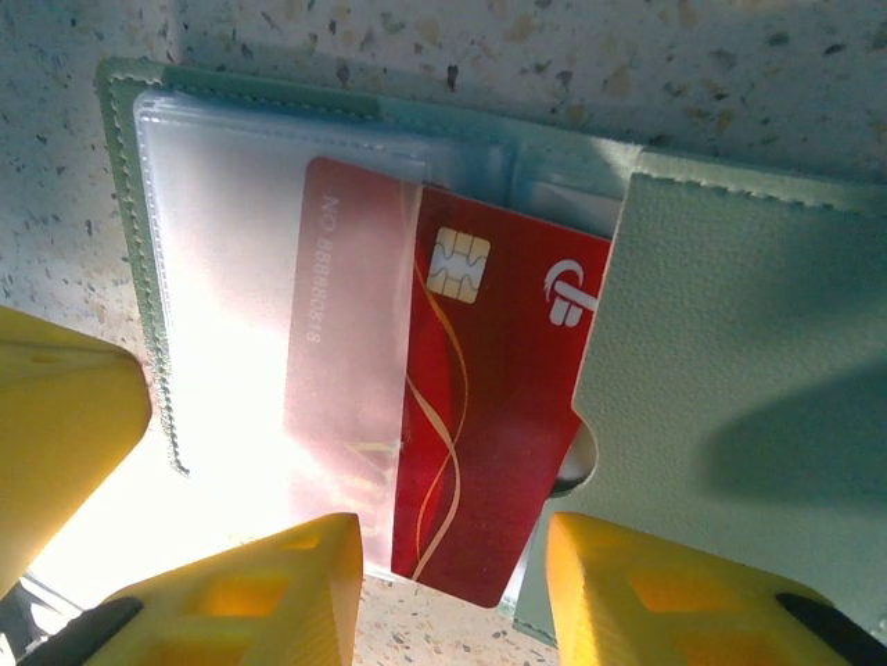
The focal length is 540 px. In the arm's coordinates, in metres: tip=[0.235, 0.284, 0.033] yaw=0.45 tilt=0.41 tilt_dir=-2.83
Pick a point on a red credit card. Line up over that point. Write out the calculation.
Red credit card: at (485, 416)
Where the gripper would land: (479, 495)
Offset right in the image: about 0.001 m
Offset up in the image: about 0.018 m
Image right, in the arm's axes = (cos(yaw), sin(yaw)) = (cos(0.45), sin(0.45)) = (0.900, 0.435)
Image up, in the arm's axes = (-sin(yaw), cos(yaw)) = (-0.435, 0.900)
Move = offset right * image right + offset up * image up = 0.001 * (0.900, 0.435) + 0.018 * (-0.435, 0.900) = (-0.007, 0.017) m
Goal = tip + move = (0.235, 0.284) + (-0.007, 0.017) = (0.228, 0.301) m
Distance to move = sqrt((-0.007)^2 + 0.017^2) = 0.018 m
Lined up before moving (within 0.02 m)? 0.018 < 0.02, so yes
